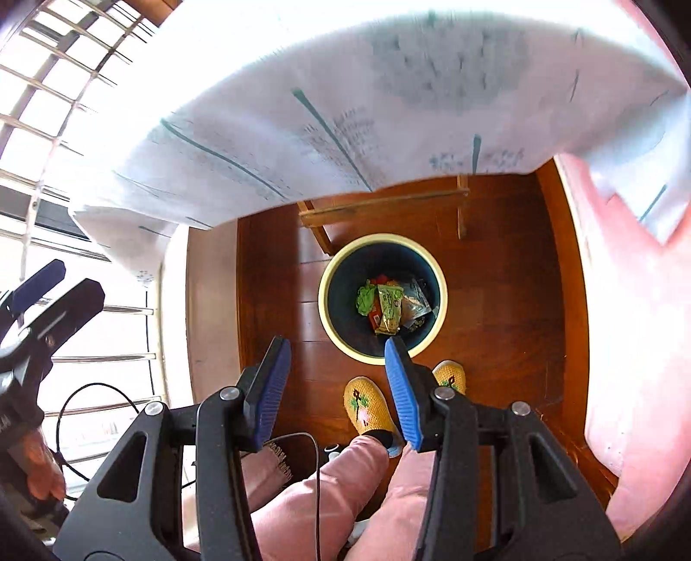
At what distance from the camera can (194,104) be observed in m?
0.116

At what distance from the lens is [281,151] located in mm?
175

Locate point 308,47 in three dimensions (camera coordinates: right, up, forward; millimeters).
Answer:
(-14, 104, 91)

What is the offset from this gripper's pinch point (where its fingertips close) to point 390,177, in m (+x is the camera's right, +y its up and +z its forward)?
(0.044, 0.117, 0.089)

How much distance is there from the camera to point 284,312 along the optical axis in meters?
0.820

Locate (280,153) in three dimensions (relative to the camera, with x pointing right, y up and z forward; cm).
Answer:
(-4.3, 8.5, 17.7)

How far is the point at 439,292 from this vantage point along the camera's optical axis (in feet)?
1.464

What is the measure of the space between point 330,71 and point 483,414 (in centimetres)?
16.1

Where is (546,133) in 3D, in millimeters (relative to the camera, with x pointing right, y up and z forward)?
(152, 99, 130)

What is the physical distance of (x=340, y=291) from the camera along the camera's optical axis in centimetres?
57.5

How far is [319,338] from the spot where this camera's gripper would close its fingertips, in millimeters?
666

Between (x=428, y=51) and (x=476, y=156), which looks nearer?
(x=428, y=51)

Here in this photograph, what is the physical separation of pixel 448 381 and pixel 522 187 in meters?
0.590

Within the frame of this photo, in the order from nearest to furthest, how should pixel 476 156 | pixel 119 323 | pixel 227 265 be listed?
1. pixel 476 156
2. pixel 119 323
3. pixel 227 265

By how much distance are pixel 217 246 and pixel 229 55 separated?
26.36 inches

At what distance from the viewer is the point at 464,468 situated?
0.149 ft

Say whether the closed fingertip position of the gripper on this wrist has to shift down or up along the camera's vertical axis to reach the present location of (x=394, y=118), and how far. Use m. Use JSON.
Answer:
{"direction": "up", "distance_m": 0.130}

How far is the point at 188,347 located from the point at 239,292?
29.1 cm

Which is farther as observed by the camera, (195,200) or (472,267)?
(472,267)

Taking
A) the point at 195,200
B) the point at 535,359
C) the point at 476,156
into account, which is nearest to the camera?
the point at 476,156

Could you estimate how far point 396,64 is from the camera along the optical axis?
0.100m

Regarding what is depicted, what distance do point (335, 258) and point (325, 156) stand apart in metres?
0.330

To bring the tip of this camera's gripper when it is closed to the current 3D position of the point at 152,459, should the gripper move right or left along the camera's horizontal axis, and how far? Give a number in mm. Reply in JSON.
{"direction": "left", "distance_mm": 50}

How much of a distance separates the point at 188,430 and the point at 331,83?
0.535 ft

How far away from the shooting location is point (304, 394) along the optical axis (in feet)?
2.491

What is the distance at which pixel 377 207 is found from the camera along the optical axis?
595 mm
